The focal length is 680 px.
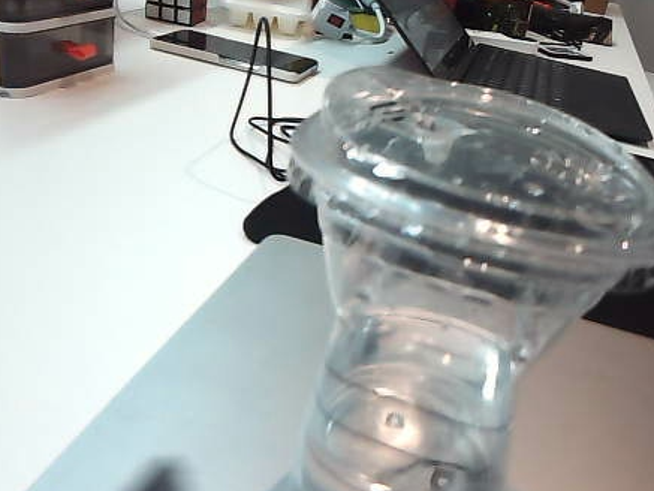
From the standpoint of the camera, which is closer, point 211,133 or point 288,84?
point 211,133

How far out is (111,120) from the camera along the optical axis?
1.705ft

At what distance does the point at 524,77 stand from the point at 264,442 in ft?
2.249

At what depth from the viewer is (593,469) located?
24.1 centimetres

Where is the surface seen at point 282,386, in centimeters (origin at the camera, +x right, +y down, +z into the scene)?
(-1.6, 5.2, 25.6)

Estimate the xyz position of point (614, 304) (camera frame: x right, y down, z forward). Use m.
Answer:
(0.163, 0.034, 0.377)

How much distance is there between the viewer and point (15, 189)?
40.6 centimetres

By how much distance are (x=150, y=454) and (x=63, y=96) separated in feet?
1.327

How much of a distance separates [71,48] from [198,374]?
403 millimetres

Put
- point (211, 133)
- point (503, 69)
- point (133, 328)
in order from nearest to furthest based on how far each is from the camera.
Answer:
1. point (133, 328)
2. point (211, 133)
3. point (503, 69)

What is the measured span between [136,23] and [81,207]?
0.470m

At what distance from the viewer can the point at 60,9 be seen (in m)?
0.541

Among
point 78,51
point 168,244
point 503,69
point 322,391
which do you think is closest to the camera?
point 322,391

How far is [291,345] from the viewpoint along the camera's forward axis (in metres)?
0.279

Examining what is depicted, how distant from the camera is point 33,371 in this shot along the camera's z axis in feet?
0.912

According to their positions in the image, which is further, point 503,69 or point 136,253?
point 503,69

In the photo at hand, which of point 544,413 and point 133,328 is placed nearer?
point 544,413

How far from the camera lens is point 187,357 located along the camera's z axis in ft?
0.867

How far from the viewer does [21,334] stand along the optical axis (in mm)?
296

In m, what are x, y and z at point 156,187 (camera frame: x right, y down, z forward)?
(-0.106, -0.036, 0.434)

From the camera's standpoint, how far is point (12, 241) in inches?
14.05

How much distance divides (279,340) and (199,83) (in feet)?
1.358

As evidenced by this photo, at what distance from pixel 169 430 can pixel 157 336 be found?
0.081 meters
